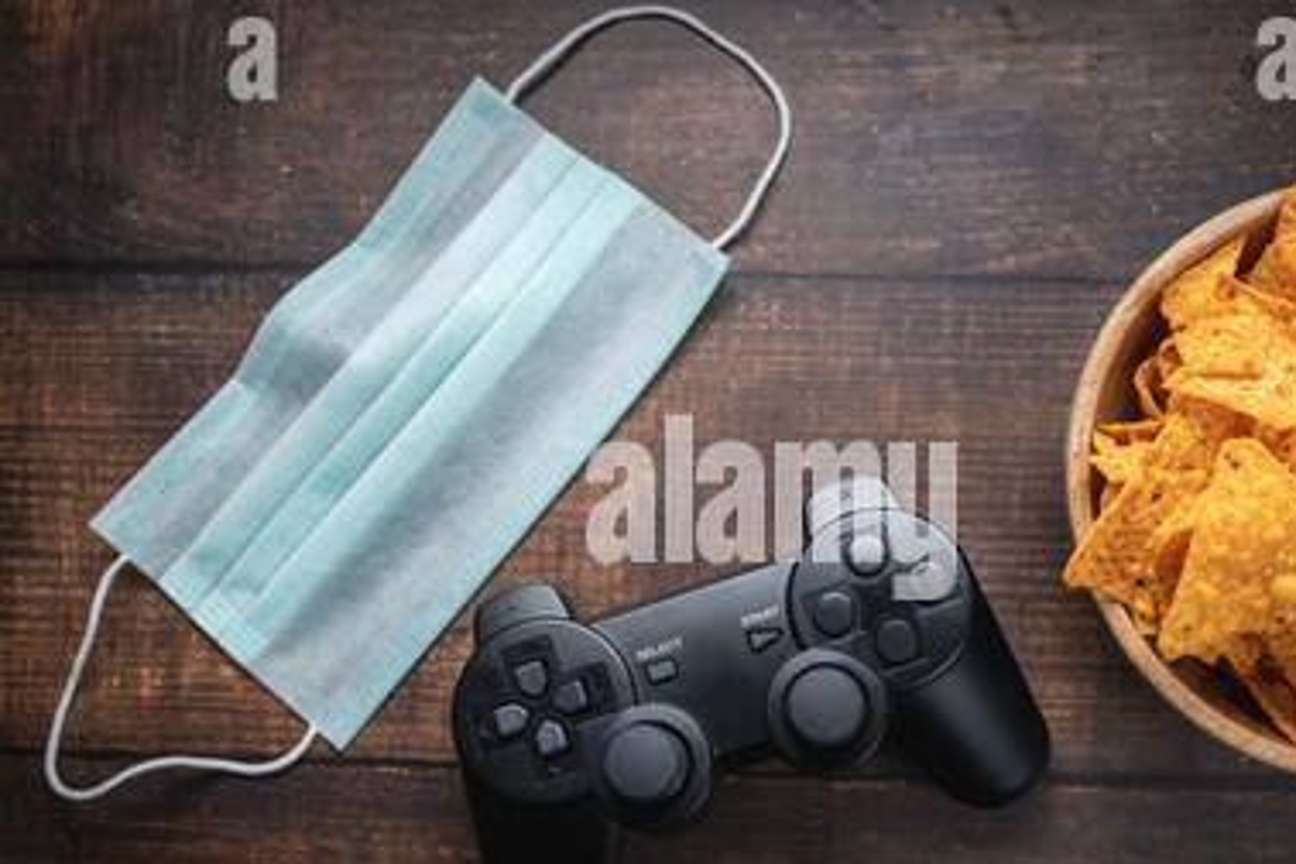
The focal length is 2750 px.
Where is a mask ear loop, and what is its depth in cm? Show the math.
Pixel: (156, 762)
Edges: (66, 684), (265, 776)
Span in pixels = sqrt((265 - 66)^2 + (776 - 684)^2) = 219 px
True span ≈ 6.1 cm
Depth = focal length * true span / span in pixels = 2750 * 6.1 / 219 = 76.6 cm
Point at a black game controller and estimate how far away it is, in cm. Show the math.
Pixel: (728, 701)
Edges: (468, 790), (989, 612)
Span in pixels = sqrt((989 - 468)^2 + (790 - 612)^2) = 551 px
True span ≈ 14.3 cm
Depth = focal length * true span / span in pixels = 2750 * 14.3 / 551 = 71.4 cm
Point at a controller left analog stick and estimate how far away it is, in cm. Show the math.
Pixel: (656, 766)
Edges: (653, 708), (656, 828)
Span in pixels = sqrt((656 - 653)^2 + (828 - 708)^2) = 120 px
True span ≈ 3.0 cm
Depth = focal length * true span / span in pixels = 2750 * 3.0 / 120 = 68.8 cm
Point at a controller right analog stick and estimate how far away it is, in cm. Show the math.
Pixel: (828, 708)
Edges: (780, 673), (876, 745)
Span in pixels = sqrt((876 - 780)^2 + (745 - 673)^2) = 120 px
True span ≈ 3.0 cm
Depth = focal length * true span / span in pixels = 2750 * 3.0 / 120 = 68.8 cm
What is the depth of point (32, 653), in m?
0.771
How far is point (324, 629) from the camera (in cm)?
76.3
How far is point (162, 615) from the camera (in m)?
0.769
